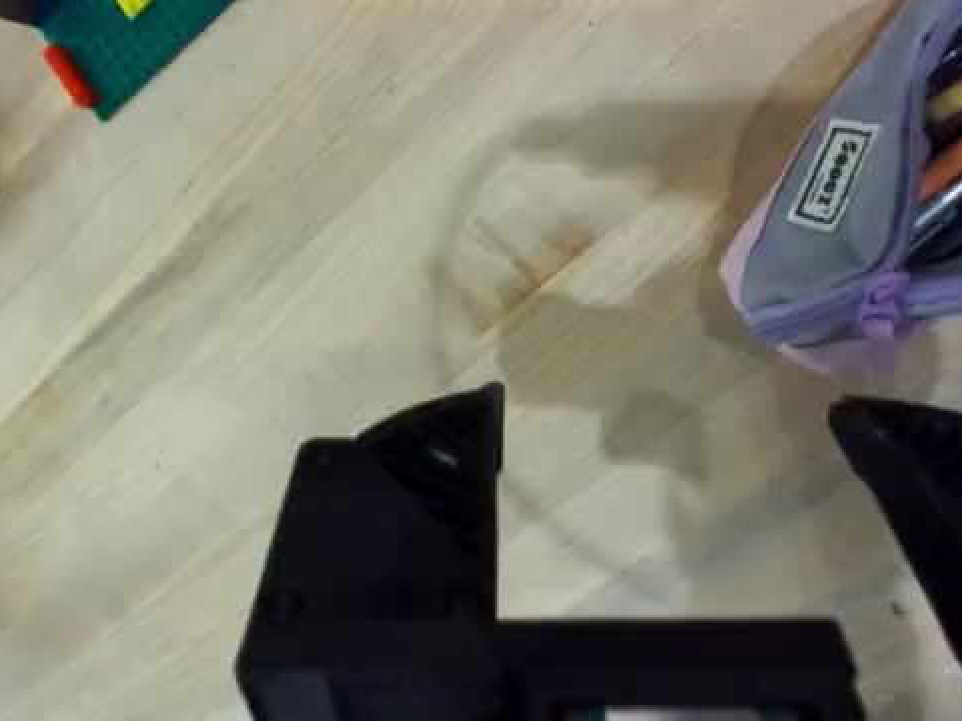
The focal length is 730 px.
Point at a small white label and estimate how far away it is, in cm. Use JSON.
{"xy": [822, 199], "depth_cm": 27.0}
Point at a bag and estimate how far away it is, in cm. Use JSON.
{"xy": [826, 297], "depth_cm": 25.3}
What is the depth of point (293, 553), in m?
0.137
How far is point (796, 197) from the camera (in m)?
0.281
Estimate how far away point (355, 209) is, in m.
0.360
